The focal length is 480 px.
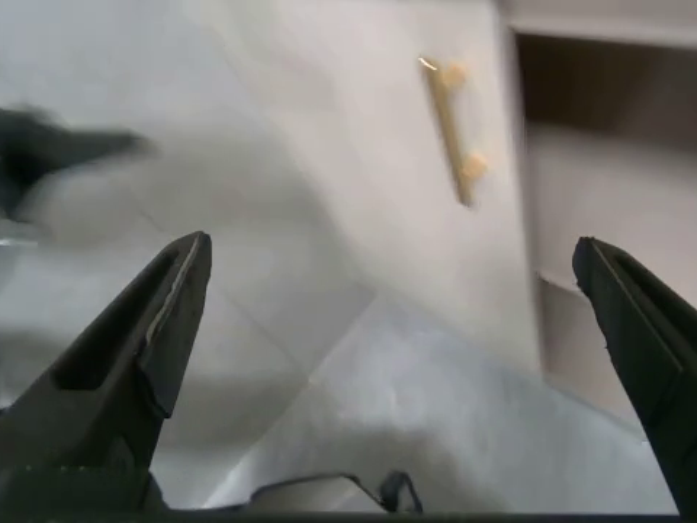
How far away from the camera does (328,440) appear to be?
38.77 inches

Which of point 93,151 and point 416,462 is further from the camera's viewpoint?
point 416,462

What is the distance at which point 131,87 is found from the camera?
619 mm

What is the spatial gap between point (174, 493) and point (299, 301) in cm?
44.3

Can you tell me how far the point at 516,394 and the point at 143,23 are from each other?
868 millimetres

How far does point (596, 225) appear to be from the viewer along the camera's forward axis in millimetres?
528

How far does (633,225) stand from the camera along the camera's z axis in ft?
1.656

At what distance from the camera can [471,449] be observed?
2.884 ft

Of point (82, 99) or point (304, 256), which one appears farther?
point (304, 256)

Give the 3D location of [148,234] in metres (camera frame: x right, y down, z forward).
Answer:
(-0.294, -0.040, 0.707)

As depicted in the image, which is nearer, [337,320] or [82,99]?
[82,99]

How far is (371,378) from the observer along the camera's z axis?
103.5cm

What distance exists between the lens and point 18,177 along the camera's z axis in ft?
1.155

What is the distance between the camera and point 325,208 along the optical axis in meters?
0.846

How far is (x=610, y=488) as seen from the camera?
2.506 feet

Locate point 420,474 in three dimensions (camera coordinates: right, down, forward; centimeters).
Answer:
(13.5, 39.8, 88.1)

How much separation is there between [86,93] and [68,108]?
0.027 meters

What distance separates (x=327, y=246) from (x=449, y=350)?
0.357 meters

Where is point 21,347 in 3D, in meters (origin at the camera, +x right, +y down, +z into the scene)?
(-0.446, 0.118, 0.655)

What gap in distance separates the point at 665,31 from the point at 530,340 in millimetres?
494

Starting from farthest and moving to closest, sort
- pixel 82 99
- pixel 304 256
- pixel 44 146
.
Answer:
pixel 304 256 > pixel 82 99 > pixel 44 146

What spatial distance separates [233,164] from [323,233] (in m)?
0.219

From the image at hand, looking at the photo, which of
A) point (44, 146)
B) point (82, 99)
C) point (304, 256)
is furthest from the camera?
point (304, 256)
